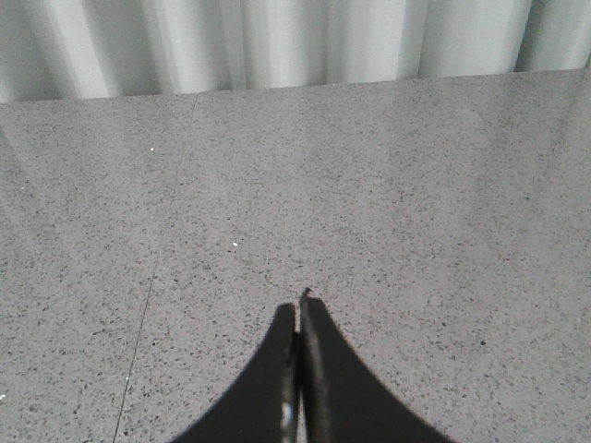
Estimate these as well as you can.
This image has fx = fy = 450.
In this picture, how far from the camera is pixel (21, 232)? (Unit: mm) Number only. -> 413
Need depth of pixel (433, 340) from the camera. (Unit: mm) Number only. -> 314
Please determine how far apart pixel (21, 232) and pixel (447, 295) are. (Unit: mm) Number only. -> 369
What's the depth to pixel (505, 406)? (Unit: mm) Number only. -> 278
At what distance from the camera does pixel (447, 295) appear? (Unit: mm) Number only. -> 342
Compute the depth of pixel (571, 354) in camera coordinates. (Unit: mm) Number only. -> 302
Say the depth of pixel (264, 45). (Unit: mm) Number only. -> 596
